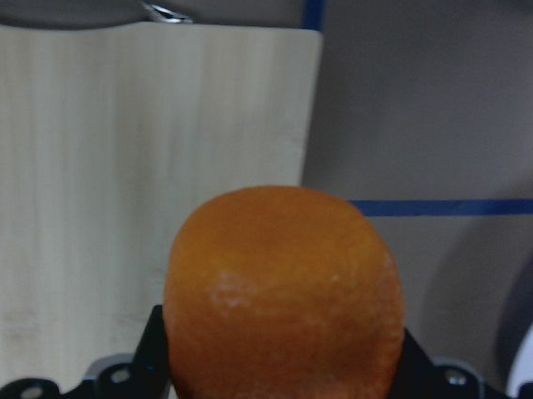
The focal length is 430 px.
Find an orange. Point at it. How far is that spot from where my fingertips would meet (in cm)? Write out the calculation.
Where the fingertips would meet: at (269, 331), depth ≈ 16.0 cm
Orange: at (284, 305), depth ≈ 10.7 cm
Forward = object depth − fingertip depth = 10.7 − 16.0 = -5.3 cm
Right of the fingertips ≈ 0.0 cm
Down from the fingertips ≈ -2.6 cm
Distance = √(forward² + right² + down²) = √((-5.3)² + 0.0² + (-2.6)²) = 5.9 cm
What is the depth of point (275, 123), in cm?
21.4
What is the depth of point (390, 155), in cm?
23.4
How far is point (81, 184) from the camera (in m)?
0.21
